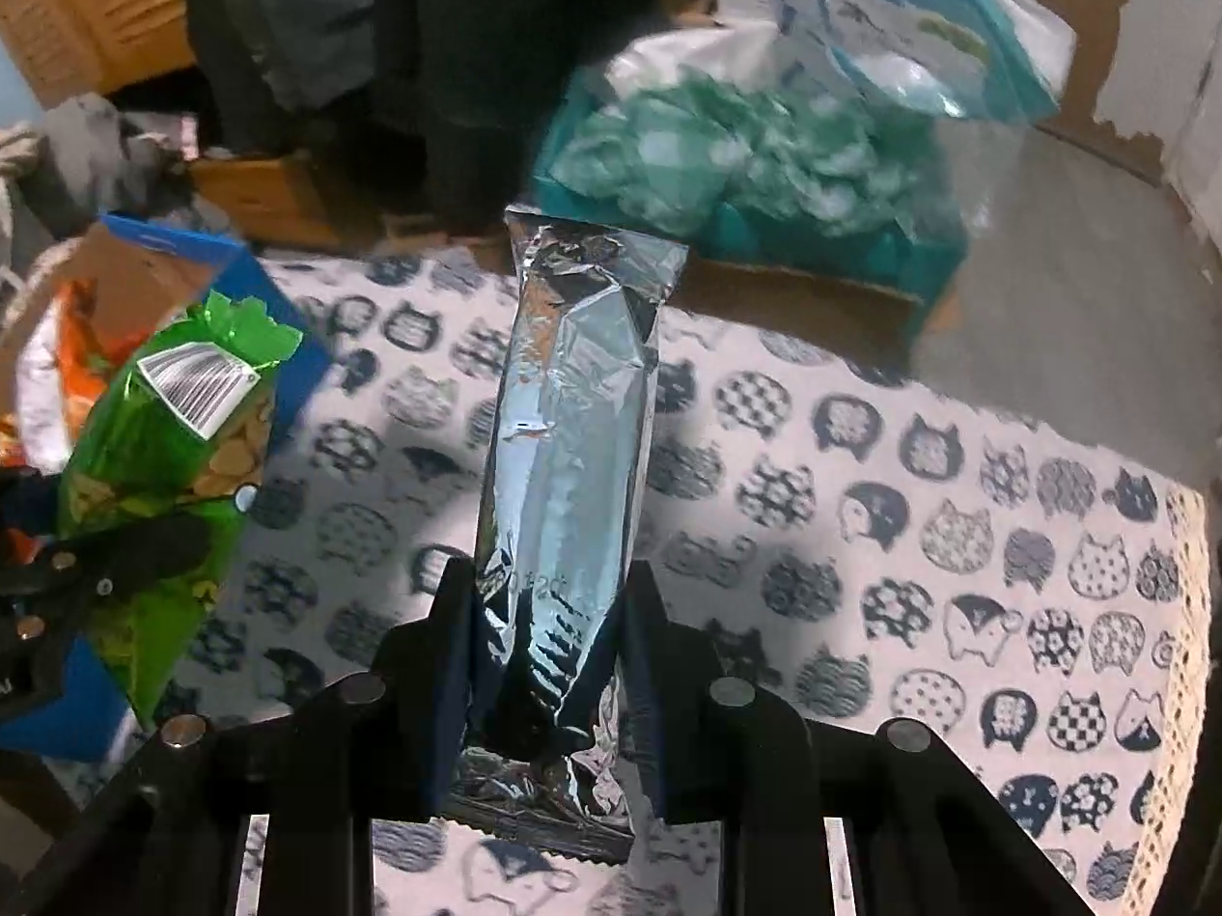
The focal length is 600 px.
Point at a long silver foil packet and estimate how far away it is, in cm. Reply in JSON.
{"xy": [574, 401], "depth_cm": 12.1}
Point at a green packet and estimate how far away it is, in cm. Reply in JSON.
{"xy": [178, 430], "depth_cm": 13.5}
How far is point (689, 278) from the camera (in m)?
0.46
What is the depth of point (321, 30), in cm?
48.9
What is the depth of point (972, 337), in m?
0.74
